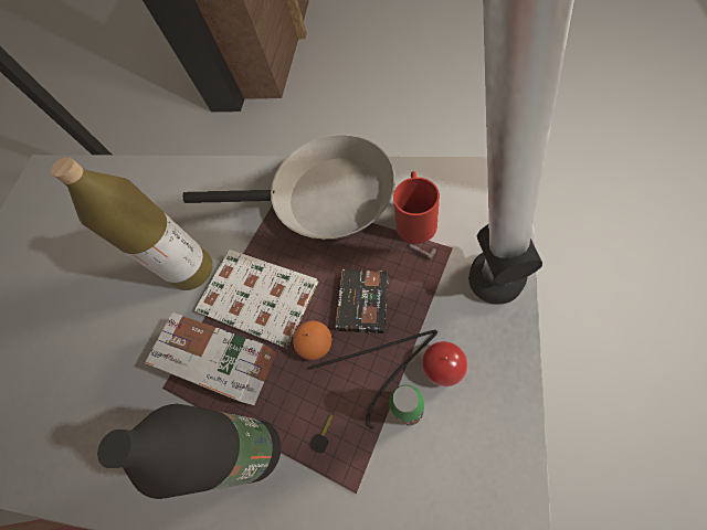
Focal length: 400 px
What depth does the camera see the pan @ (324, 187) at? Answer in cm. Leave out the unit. 80.0
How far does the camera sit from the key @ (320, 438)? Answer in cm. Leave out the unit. 60.1
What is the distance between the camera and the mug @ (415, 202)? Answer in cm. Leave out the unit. 72.6
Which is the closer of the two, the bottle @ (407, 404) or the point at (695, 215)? bottle @ (407, 404)
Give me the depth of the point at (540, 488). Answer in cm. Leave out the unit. 53.8
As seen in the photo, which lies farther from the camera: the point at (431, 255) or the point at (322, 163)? point at (322, 163)
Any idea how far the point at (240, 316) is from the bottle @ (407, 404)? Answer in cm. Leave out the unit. 35.2
